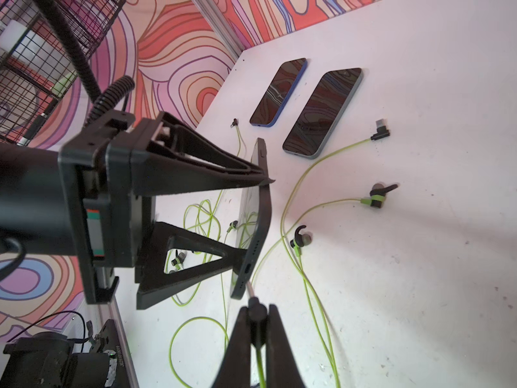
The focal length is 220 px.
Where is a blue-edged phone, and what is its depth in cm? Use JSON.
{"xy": [289, 73], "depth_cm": 43.9}
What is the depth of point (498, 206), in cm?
17.6
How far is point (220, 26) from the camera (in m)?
0.666
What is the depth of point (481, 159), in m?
0.197
